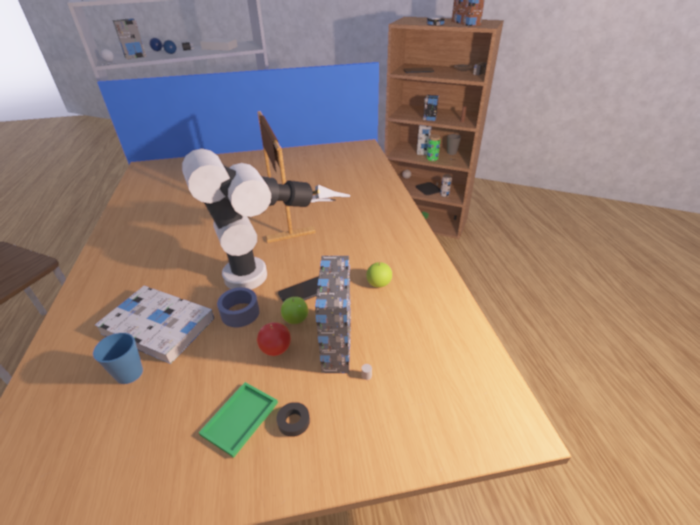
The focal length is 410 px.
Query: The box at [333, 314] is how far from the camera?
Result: 798 millimeters
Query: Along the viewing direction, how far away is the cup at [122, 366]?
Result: 863 millimeters
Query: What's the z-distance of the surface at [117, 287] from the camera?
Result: 1161 millimeters
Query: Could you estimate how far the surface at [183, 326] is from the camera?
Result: 991 millimeters
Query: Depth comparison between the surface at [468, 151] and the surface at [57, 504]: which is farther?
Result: the surface at [468, 151]
